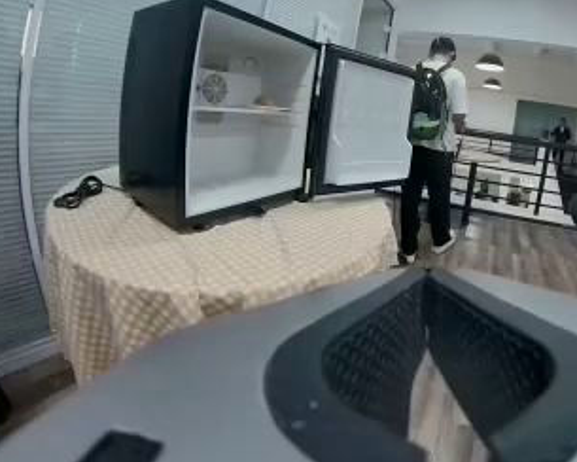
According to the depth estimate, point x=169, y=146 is 60.4 centimetres from the camera.
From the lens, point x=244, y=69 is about 83.8 centimetres away.
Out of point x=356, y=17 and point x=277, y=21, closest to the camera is point x=277, y=21.
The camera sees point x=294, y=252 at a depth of 64.0 centimetres.
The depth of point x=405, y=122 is 93.0 centimetres.
